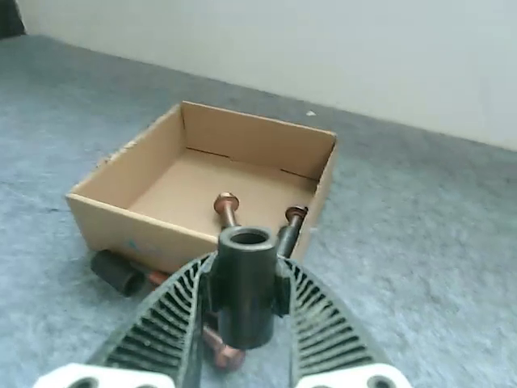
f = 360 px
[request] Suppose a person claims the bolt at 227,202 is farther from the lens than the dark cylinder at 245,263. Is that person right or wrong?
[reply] right
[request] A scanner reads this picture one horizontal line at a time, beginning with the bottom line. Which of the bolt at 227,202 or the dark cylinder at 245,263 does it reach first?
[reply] the dark cylinder
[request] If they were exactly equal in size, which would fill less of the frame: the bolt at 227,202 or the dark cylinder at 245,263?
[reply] the bolt
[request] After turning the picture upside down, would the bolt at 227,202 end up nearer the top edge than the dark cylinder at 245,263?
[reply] no
